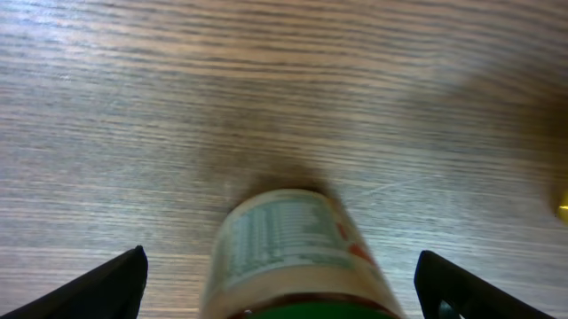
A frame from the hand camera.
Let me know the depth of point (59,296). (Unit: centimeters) 6.3 centimeters
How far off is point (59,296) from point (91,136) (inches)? 2.7 inches
